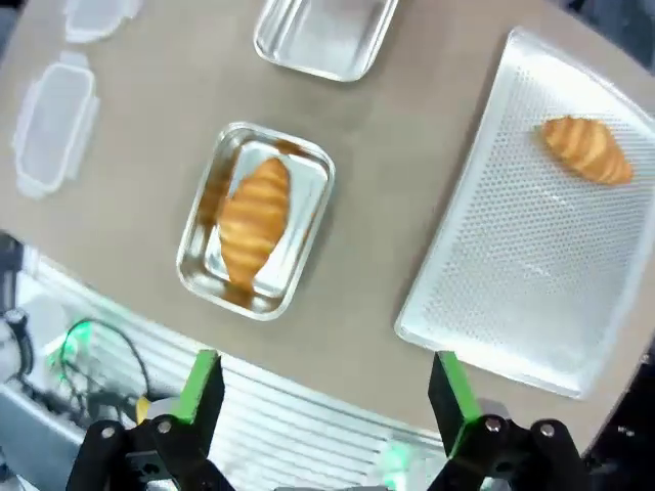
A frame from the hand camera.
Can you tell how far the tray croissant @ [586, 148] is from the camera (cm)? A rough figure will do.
34

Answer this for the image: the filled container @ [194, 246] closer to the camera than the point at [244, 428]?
Yes

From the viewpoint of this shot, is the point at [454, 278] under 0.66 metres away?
Yes

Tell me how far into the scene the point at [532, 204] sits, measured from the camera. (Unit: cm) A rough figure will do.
39

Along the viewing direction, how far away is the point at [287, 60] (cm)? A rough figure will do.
38

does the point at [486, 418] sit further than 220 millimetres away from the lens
No

